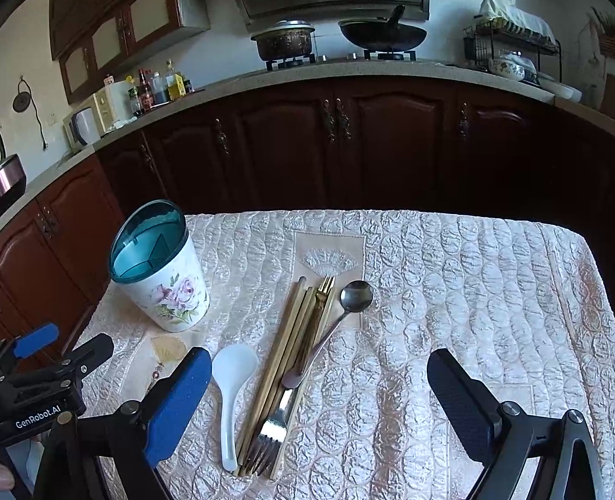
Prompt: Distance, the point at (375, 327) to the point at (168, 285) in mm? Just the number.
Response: 239

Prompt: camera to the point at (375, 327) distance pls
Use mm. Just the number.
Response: 283

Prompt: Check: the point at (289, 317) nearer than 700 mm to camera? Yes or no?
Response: yes

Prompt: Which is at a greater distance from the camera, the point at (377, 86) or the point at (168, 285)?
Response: point at (377, 86)

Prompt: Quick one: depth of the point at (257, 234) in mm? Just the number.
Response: 399

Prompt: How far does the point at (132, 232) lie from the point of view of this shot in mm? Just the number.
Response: 312

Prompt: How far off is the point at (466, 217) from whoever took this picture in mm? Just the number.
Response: 336

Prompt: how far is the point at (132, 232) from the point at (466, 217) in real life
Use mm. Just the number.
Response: 472

